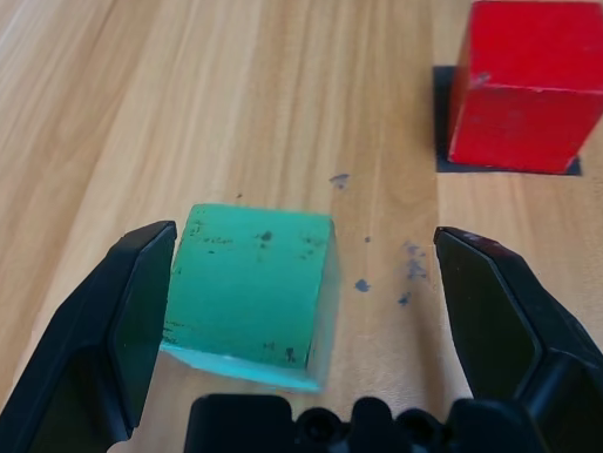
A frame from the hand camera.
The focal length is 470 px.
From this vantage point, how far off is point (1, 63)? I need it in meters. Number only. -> 0.241
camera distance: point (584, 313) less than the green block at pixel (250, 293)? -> No
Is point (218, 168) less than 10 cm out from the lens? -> No
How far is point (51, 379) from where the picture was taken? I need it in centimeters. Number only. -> 6.6
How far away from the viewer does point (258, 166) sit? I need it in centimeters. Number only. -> 19.0
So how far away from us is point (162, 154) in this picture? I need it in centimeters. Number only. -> 19.8
